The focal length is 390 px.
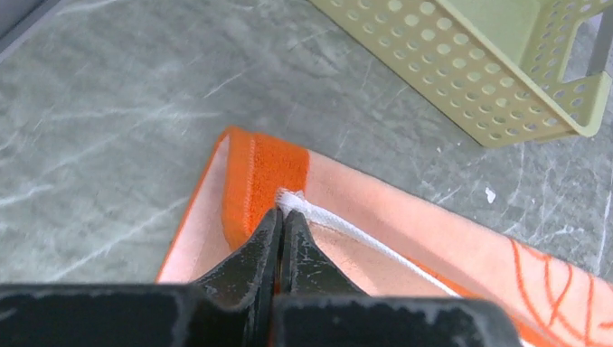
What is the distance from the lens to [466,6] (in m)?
0.353

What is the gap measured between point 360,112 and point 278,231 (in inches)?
7.55

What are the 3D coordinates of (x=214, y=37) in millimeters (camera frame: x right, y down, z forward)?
(-61, -90, 256)

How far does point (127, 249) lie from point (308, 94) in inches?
6.07

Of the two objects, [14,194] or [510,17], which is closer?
[14,194]

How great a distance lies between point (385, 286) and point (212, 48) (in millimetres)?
196

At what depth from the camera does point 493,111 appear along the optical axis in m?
0.289

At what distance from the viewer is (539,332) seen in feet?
1.009

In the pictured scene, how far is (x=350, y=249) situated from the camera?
252 mm

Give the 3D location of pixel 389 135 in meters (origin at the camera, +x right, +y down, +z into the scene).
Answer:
(0.063, -0.029, 0.299)

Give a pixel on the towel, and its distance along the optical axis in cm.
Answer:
[392,235], 26.7 cm

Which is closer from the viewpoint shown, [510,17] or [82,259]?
[82,259]

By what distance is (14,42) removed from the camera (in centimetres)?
21.0

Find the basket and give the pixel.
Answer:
(482, 35)

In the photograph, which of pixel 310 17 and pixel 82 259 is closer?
pixel 82 259

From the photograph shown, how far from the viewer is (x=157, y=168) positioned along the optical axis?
0.228m

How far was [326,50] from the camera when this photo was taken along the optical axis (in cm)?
29.0

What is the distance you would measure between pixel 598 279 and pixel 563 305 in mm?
56

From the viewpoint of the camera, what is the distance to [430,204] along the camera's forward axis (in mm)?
284
